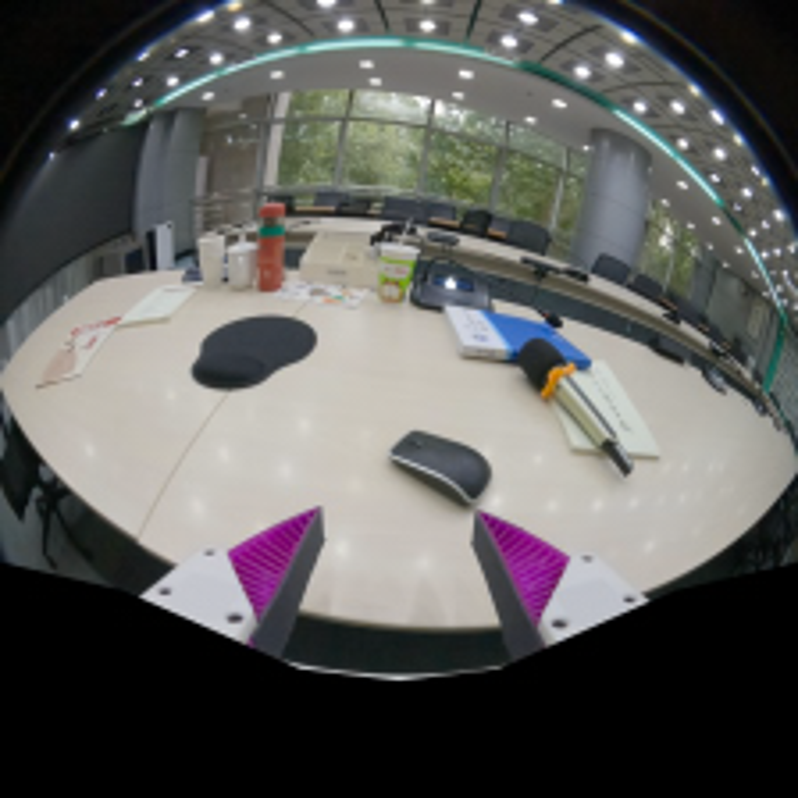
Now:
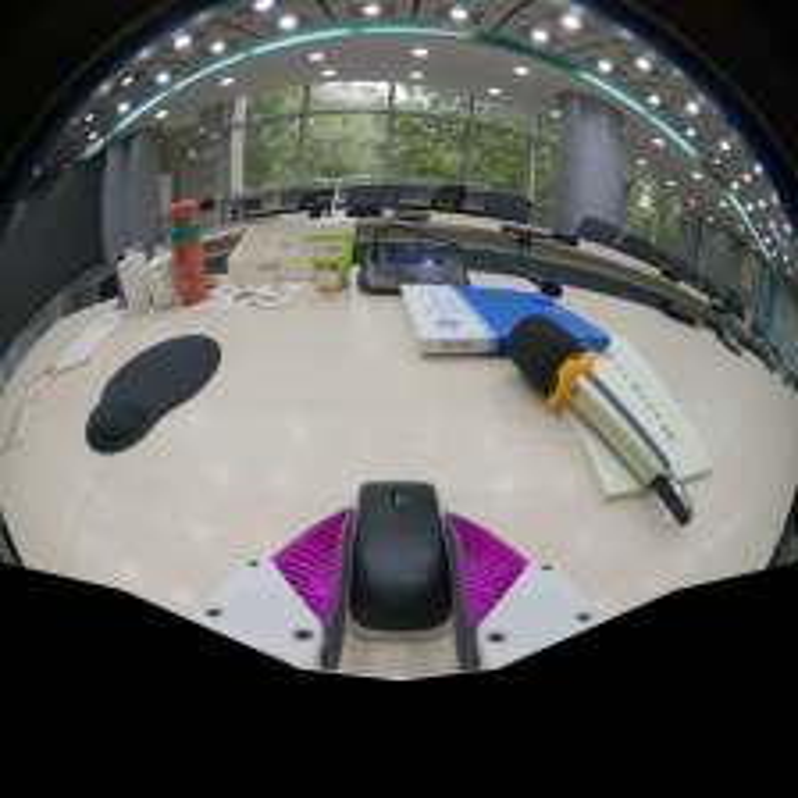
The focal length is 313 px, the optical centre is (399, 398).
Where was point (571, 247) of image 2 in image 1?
[582, 283]
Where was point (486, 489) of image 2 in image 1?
[501, 432]
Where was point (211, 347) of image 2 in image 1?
[304, 327]
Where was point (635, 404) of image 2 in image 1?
[602, 404]
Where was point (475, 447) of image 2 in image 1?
[495, 411]
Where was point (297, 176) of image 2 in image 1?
[330, 178]
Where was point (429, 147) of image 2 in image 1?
[459, 165]
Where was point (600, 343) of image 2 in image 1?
[583, 363]
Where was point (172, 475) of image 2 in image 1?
[300, 406]
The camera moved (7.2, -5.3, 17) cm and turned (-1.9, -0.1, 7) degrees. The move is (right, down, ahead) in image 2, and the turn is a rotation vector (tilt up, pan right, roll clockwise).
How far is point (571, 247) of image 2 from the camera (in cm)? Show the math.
In image 1: (582, 283)
Lens distortion: too large to triangulate
Depth ≈ 146.9 cm
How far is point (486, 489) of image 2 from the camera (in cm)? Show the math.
In image 1: (501, 432)
Lens distortion: small
Corrected for the turn = (501, 432) rotated by (1.9, 0.1, -7) degrees = (504, 409)
Disparity in y = 409 - 489 = -80 px
Pixels from centre = 409 - 398 = 11 px
Depth = (focal length · move down - pixels from centre · move ahead) / disparity = (313 · (-5.3) - 11 · 17) / (-80) = (-1658.9 - 187) / (-80) = -1845.9 / (-80) = 23.1 cm
